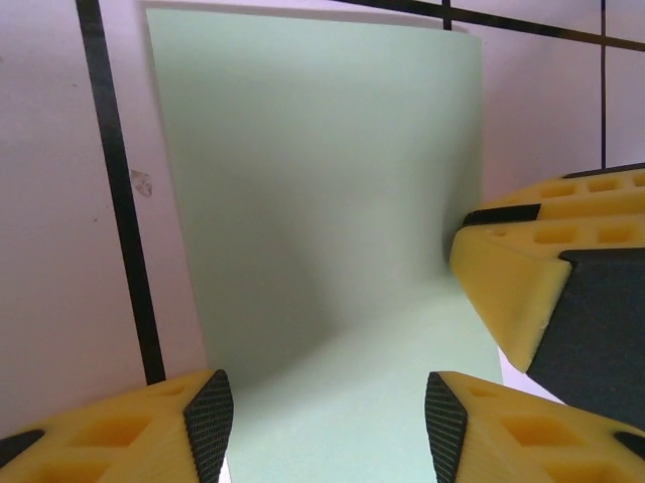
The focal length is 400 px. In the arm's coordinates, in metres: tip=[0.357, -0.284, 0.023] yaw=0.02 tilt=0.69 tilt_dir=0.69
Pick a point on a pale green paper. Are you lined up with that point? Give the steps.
Pale green paper: at (324, 136)
Spot straight below the gripper: (298, 371)
Offset right in the image ≈ 0.007 m
Offset up in the image ≈ 0.062 m
Image right, in the arm's axes = (cos(yaw), sin(yaw)) = (cos(0.02), sin(0.02)) = (1.000, 0.020)
Image up, in the arm's axes = (-sin(yaw), cos(yaw)) = (-0.020, 1.000)
Move = offset right × image right + offset up × image up = 0.007 × (1.000, 0.020) + 0.062 × (-0.020, 1.000) = (0.006, 0.062) m
New position = tip + move = (0.357, -0.284) + (0.006, 0.062) = (0.363, -0.222) m
Distance to move = √(0.006² + 0.062²) = 0.062 m
Lined up (within 0.02 m)? 0.062 ≥ 0.02, so no
